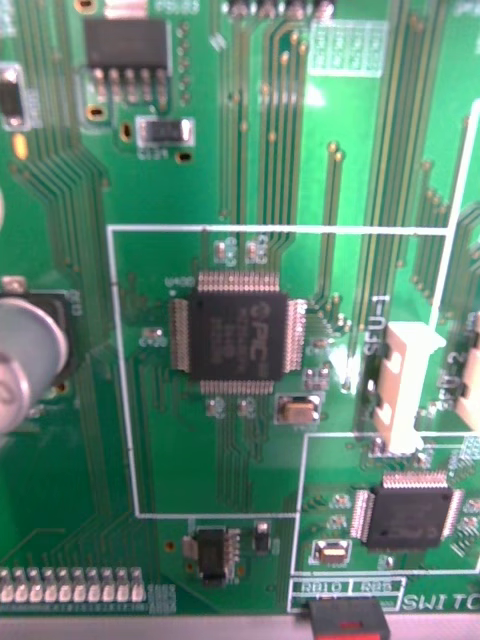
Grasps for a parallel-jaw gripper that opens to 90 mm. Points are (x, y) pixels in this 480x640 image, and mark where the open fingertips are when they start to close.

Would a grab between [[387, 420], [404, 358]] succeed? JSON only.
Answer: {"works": false, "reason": "too_narrow"}

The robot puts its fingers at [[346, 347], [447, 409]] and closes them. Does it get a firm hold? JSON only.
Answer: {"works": true}

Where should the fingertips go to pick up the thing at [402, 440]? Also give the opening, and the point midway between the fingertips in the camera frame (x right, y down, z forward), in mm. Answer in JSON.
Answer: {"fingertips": [[360, 388], [430, 393]], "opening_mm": 38, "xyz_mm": [86, 37, 209]}

